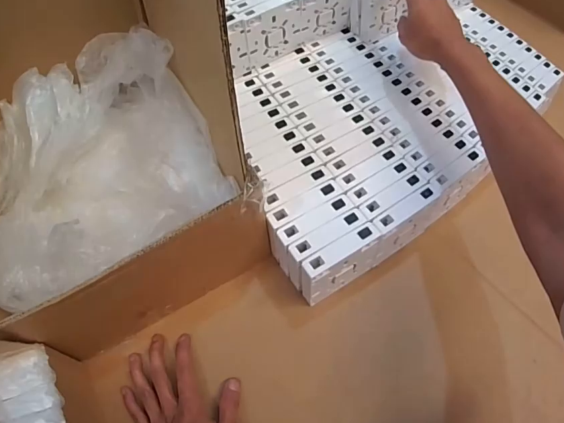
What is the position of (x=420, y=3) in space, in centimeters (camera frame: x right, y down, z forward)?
(16.2, -24.4, 42.4)

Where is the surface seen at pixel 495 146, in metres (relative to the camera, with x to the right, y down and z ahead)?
(0.193, -0.055, 0.335)

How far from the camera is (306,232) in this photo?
16.22 inches

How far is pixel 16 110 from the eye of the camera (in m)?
0.394

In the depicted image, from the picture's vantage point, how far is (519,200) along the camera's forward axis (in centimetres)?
30.3

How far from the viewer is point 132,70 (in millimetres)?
430

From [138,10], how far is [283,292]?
389 mm

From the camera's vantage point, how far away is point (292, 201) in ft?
1.411

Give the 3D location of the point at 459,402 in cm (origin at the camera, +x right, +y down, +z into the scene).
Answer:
(18.4, 21.5, 38.5)

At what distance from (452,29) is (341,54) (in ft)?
0.587

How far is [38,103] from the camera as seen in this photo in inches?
15.04

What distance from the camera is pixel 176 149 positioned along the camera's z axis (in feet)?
1.564

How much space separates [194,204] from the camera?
18.10 inches

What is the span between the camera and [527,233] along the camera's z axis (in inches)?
11.58

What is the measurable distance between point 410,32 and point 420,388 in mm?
407
